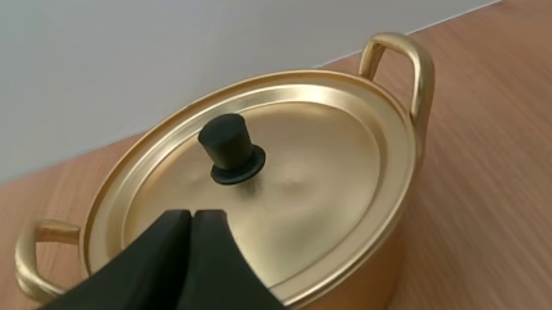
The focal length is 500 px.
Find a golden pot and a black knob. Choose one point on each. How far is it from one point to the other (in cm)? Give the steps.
Golden pot: at (375, 291), depth ≈ 21.2 cm
Black knob: at (231, 146), depth ≈ 22.5 cm
Difference in the image plane ≈ 8.7 cm
Depth difference = 22.5 − 21.2 = 1.3 cm
Straight-line distance = √(difference in the image plane² + depth difference²) = √(8.7² + 1.3²) = 8.8 cm
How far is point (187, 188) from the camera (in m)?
0.247
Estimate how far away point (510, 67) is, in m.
0.342
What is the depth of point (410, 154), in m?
0.206
